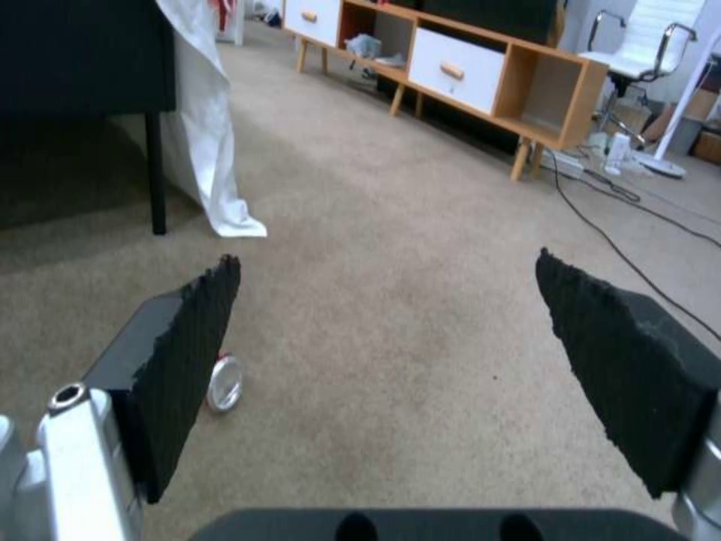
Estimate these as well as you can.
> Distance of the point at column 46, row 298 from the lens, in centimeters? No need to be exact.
54 centimeters.
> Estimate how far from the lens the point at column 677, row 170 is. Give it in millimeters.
2198 millimeters.
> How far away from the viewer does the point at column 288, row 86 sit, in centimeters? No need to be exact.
189 centimeters.
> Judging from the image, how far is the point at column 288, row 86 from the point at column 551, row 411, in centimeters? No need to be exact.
172 centimeters.
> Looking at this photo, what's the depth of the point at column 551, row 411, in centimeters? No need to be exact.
59 centimeters.
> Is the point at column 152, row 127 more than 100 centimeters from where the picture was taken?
Nope.
